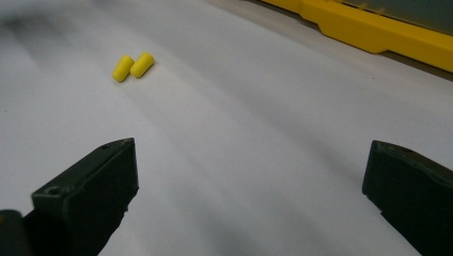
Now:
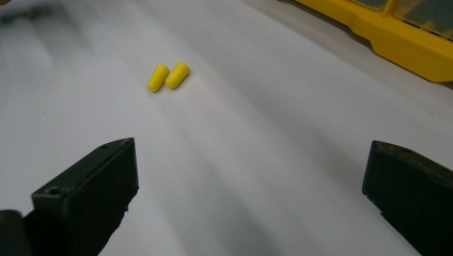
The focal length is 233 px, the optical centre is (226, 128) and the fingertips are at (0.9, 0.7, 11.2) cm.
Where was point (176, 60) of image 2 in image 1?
[140, 51]
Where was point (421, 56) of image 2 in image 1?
[361, 31]
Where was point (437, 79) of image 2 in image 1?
[377, 50]
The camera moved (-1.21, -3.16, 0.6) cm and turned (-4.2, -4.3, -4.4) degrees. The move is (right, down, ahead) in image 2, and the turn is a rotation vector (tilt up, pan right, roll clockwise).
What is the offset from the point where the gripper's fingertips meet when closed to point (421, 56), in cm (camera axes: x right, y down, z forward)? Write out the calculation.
Match in image 1: (361, 31)
Lens distortion: small
Without the rotation = (361, 31) rotated by (4.2, 4.3, 4.4) degrees = (399, 17)
Disparity in y = 17 − 56 = -39 px
Pixels from centre = 17 − 128 = -111 px
Depth = (focal length × move down − pixels from centre × move ahead) / disparity = (233 × (-3.16) − (-111) × 0.6) / (-39) = (-736.28 − (-66.6)) / (-39) = -669.68 / (-39) = 17.2 cm
Right of the camera ≈ 14.6 cm
Down from the camera ≈ -5.4 cm
Offset = (right, down, depth) − fingertips = (14.6, -5.4, 17.2) − (0.9, 0.7, 11.2) = (13.7, -6.1, 6.0) cm
Between the fingers? no
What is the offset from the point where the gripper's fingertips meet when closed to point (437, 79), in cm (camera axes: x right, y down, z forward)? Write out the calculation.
Match in image 1: (377, 50)
Lens distortion: small
Without the rotation = (377, 50) rotated by (4.2, 4.3, 4.4) degrees = (415, 39)
Disparity in y = 39 − 79 = -40 px
Pixels from centre = 39 − 128 = -89 px
Depth = (focal length × move down − pixels from centre × move ahead) / disparity = (233 × (-3.16) − (-89) × 0.6) / (-40) = (-736.28 − (-53.4)) / (-40) = -682.88 / (-40) = 17.1 cm
Right of the camera ≈ 15.7 cm
Down from the camera ≈ -3.6 cm
Offset = (right, down, depth) − fingertips = (15.7, -3.6, 17.1) − (0.9, 0.7, 11.2) = (14.8, -4.3, 5.9) cm
Between the fingers? no
